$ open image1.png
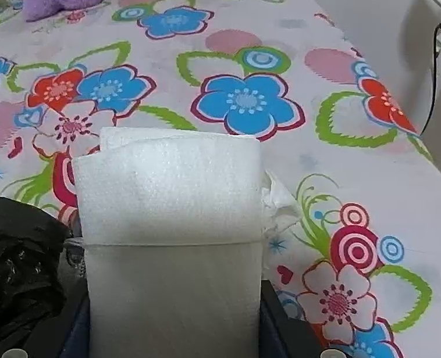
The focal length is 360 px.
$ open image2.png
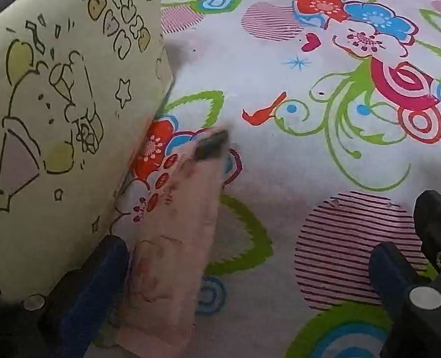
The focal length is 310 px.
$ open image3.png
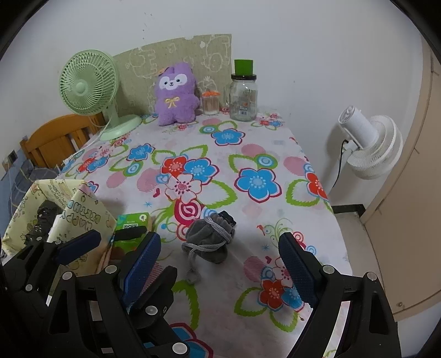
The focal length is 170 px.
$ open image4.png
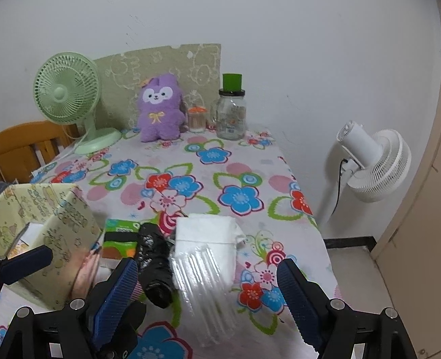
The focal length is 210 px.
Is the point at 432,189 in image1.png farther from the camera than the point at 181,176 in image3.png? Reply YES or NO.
NO

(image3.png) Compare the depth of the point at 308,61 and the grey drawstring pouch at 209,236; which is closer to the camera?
grey drawstring pouch at 209,236

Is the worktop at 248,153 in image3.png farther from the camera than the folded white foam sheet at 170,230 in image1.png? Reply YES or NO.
YES

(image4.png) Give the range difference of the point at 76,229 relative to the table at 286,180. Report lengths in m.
-0.202

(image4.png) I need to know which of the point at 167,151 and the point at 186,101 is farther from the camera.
point at 186,101

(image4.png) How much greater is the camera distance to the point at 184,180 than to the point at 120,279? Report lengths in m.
0.328

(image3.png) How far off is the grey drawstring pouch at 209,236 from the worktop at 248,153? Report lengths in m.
0.218

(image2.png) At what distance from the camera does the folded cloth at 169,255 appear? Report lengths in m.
0.106

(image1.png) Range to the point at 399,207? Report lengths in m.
0.192

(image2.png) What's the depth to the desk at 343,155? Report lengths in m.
0.140

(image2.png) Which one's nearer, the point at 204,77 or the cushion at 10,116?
cushion at 10,116

